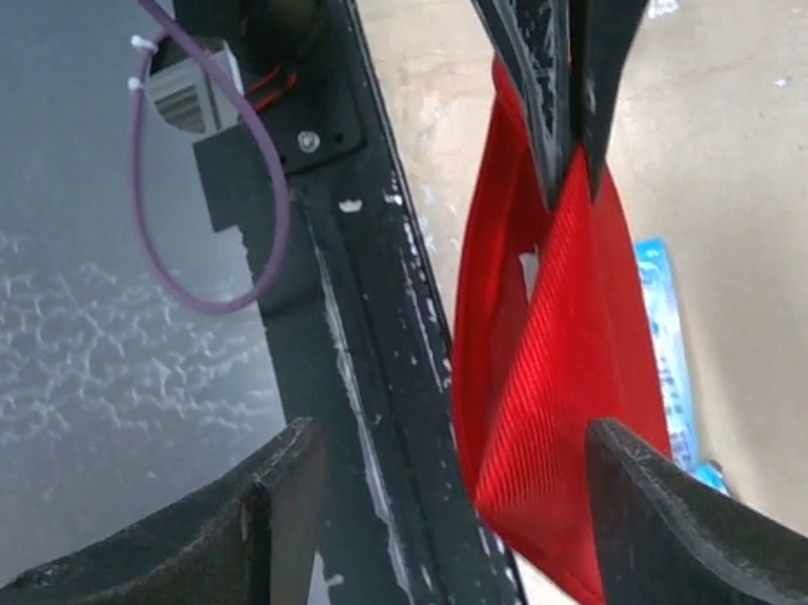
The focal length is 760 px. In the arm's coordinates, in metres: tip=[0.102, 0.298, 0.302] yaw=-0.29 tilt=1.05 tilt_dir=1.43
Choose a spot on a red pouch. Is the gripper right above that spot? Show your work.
Red pouch: pixel (553, 345)
Where the gripper would land: (586, 446)
Offset right in the image ≈ 0.019 m (as if seen from straight overhead; perspective puts the point's pixel left of the landing spot)
Offset up in the image ≈ 0.018 m
Image right, in the arm's axes = (cos(yaw), sin(yaw)) = (cos(-0.29), sin(-0.29)) = (0.958, -0.286)
Image up, in the arm's axes = (-sin(yaw), cos(yaw)) = (0.286, 0.958)
Move = offset right × image right + offset up × image up = 0.019 × (0.958, -0.286) + 0.018 × (0.286, 0.958) = (0.023, 0.012) m
Goal = tip + move = (0.102, 0.298) + (0.023, 0.012) = (0.125, 0.310) m
Length of the move = √(0.023² + 0.012²) = 0.026 m
Lined up (within 0.02 m)? 0.026 ≥ 0.02, so no
